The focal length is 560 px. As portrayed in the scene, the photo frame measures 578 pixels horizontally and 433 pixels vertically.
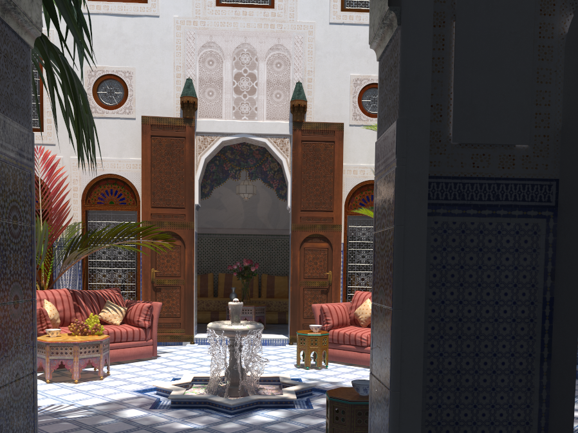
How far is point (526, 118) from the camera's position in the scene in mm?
1894

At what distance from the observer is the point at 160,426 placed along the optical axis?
9.84 feet

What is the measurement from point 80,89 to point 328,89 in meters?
4.64

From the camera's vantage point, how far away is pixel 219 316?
7.92 m

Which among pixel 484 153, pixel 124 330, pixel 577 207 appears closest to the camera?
pixel 577 207

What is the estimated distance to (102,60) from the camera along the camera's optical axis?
6.52 meters

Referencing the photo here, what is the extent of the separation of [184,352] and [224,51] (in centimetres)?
335

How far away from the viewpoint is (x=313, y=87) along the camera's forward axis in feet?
21.7

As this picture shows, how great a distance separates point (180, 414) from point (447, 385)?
1988mm

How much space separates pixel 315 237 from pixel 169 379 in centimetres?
264

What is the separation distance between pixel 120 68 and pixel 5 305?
5.41 m

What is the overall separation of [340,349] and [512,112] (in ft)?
12.0

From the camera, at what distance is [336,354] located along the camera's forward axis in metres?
5.20

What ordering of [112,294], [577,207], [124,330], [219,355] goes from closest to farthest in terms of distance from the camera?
[577,207], [219,355], [124,330], [112,294]

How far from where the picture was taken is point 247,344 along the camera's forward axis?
3.82m

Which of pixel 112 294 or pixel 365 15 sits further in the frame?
pixel 365 15

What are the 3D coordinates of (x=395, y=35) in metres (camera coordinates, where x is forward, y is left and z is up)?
(1.68, -0.30, 0.50)

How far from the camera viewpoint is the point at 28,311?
5.59 feet

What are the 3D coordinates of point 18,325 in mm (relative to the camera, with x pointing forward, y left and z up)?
(1625, 794, -317)

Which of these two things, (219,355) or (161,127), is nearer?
(219,355)

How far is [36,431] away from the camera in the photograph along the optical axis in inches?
67.6

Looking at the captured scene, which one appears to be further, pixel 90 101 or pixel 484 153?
pixel 90 101

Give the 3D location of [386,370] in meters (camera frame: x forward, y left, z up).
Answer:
(1.58, -0.28, -0.44)
